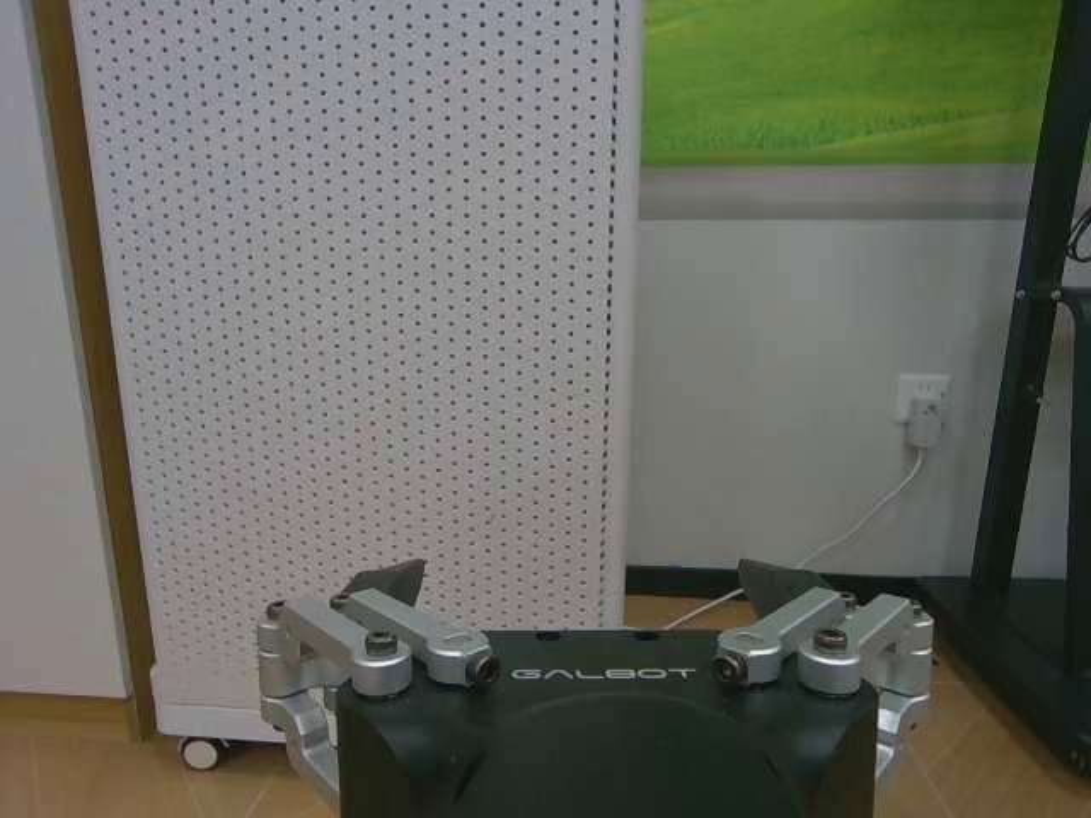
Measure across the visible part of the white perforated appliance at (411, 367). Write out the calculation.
Actual size ≈ 53.9 cm
Endpoints: (118, 367), (626, 367)
Apparent size = 626 - 118 = 508 px
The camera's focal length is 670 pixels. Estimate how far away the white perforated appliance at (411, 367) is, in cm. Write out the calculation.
Depth = focal length * actual size / apparent size = 670 * 53.9 / 508 = 71.1 cm
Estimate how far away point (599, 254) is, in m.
0.642
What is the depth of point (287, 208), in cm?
65.8
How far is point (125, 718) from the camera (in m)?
0.859
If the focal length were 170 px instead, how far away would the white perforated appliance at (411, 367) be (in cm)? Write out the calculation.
Depth = focal length * actual size / apparent size = 170 * 53.9 / 508 = 18.0 cm
